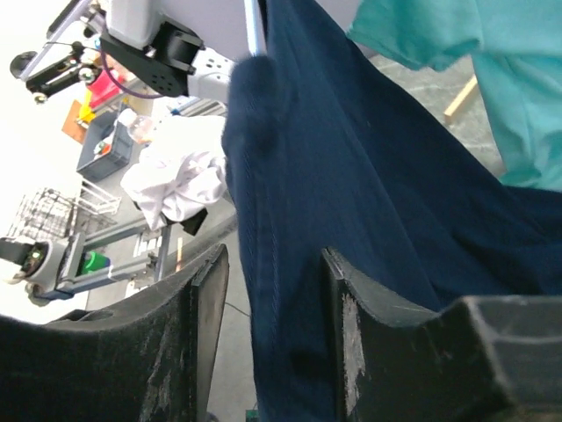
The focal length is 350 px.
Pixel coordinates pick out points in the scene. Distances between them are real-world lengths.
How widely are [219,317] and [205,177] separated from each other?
2.071ft

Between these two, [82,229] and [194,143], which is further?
[82,229]

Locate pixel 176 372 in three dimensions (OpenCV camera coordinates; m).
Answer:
(-0.026, 0.039, 0.081)

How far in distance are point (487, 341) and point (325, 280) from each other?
99 mm

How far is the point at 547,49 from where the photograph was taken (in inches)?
14.74

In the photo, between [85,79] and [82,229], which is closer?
[85,79]

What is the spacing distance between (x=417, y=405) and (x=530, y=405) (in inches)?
1.05

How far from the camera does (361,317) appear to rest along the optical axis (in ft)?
0.245

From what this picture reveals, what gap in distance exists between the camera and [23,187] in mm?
2318

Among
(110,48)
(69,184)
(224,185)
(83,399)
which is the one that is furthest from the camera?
(69,184)

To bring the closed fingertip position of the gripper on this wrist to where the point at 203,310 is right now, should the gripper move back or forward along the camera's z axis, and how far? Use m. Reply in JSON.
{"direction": "back", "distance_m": 0.044}

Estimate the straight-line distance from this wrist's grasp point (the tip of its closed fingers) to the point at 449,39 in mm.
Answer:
317

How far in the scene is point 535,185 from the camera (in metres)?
0.449

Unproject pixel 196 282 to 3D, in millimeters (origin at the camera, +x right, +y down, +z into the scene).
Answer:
(-26, 21, 99)

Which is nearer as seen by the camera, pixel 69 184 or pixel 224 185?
pixel 224 185

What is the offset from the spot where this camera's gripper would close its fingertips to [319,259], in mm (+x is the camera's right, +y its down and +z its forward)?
(17, 6, 3)

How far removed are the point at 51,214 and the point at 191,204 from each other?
195.9 centimetres

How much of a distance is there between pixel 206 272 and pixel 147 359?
0.047 metres

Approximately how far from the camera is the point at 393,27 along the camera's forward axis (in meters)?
0.360

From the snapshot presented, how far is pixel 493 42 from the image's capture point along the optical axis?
349 mm

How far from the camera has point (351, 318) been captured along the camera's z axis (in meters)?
0.084

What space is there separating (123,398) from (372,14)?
1.301 ft

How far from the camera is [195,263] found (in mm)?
119

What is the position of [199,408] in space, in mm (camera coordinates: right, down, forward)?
(-26, 60, 103)

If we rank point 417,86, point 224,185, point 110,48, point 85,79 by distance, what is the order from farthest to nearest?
point 85,79 > point 224,185 > point 417,86 > point 110,48

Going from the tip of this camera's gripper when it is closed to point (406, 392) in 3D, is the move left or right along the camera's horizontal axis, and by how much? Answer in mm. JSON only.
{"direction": "right", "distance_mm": 22}

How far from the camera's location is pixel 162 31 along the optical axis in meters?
0.471
